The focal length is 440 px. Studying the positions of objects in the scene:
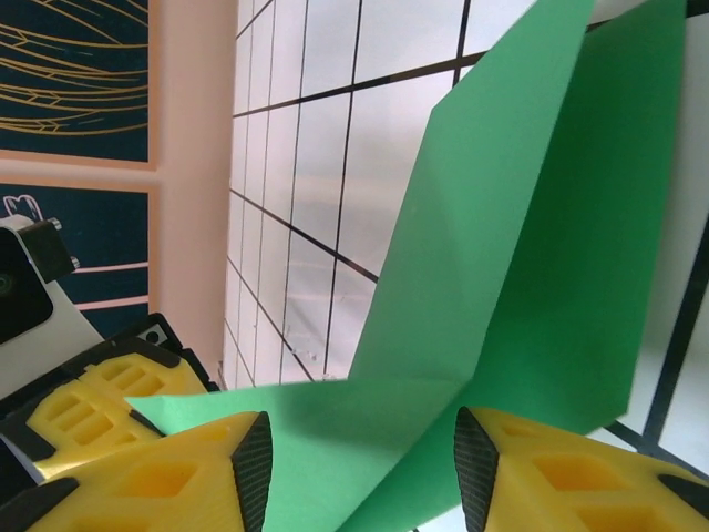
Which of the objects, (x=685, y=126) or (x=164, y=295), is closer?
(x=685, y=126)

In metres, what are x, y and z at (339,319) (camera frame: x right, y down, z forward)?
(-0.009, 0.031, 0.276)

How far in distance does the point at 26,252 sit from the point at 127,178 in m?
0.504

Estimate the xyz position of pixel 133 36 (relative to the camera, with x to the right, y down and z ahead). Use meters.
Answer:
(-0.291, -0.309, 0.571)

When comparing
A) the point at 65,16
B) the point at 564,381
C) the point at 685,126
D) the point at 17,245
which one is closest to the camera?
the point at 685,126

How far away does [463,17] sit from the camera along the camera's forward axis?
0.164 metres

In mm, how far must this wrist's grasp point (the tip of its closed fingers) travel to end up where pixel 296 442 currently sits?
17

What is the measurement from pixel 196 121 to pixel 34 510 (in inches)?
25.29

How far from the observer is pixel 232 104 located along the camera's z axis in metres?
0.629

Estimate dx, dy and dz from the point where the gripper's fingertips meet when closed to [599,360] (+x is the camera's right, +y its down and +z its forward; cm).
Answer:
(6.2, -1.1, 2.0)

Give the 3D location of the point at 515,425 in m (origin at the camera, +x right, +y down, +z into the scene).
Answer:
(0.029, 0.028, 0.079)

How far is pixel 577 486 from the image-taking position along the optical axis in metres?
0.070

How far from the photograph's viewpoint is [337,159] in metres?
0.276

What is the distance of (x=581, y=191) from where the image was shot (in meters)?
0.117

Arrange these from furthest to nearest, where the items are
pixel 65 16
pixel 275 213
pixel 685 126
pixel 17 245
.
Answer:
pixel 65 16 > pixel 275 213 > pixel 17 245 > pixel 685 126

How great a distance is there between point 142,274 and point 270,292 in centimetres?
32.2

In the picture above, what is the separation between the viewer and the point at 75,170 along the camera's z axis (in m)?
0.586

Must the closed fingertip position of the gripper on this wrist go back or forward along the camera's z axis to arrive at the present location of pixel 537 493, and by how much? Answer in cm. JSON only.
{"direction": "back", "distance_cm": 3.5}

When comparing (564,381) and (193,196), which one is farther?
(193,196)

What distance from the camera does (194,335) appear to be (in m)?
0.703

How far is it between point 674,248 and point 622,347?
27mm

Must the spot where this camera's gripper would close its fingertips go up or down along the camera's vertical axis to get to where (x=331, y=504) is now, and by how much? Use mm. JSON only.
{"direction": "down", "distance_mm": 20}

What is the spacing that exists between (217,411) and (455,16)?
0.538ft

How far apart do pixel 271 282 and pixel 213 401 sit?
0.323m

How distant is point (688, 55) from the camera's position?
9.6cm

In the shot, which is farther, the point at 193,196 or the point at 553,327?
the point at 193,196

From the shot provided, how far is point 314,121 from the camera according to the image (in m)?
0.314
